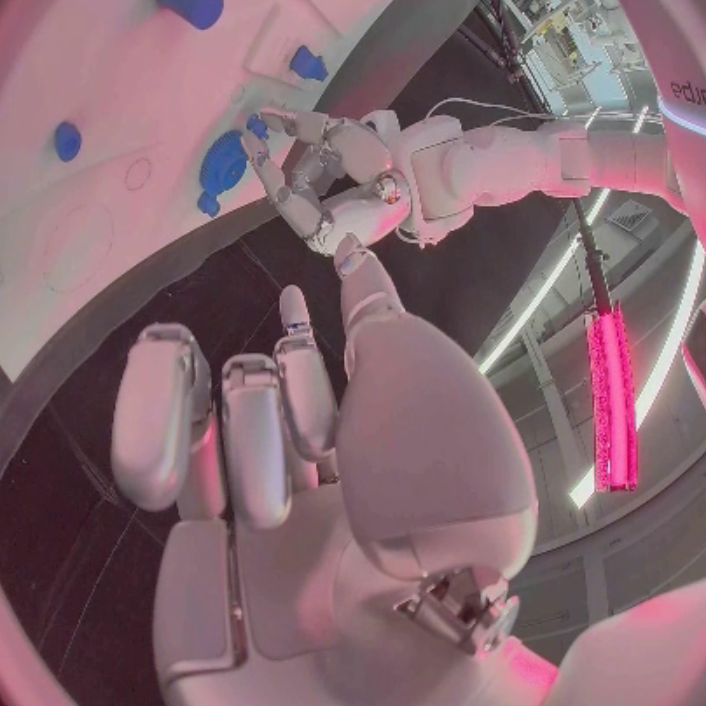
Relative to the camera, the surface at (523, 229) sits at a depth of 90.6 cm.
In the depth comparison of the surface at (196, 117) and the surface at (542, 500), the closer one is the surface at (196, 117).
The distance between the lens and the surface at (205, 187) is 19.0 cm.
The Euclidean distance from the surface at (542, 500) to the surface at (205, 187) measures 256.3 cm.
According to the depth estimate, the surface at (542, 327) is 232.3 cm from the camera.
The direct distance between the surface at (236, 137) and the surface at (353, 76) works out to 23.9 cm.
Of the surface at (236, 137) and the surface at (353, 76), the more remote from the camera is the surface at (353, 76).
